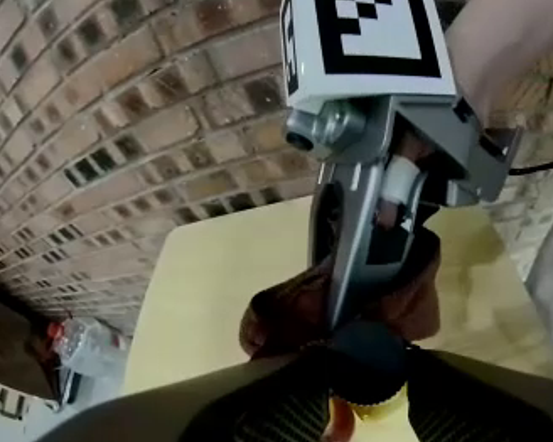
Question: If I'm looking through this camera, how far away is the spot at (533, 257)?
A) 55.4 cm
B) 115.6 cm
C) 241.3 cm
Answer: A

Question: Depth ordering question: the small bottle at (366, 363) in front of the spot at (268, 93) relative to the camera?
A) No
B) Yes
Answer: B

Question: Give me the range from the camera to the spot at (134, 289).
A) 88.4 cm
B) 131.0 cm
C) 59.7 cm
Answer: A

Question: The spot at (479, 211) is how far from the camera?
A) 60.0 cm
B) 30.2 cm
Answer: B

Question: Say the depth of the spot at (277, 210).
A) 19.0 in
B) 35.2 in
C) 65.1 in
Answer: A

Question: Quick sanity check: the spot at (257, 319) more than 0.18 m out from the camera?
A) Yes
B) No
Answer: B

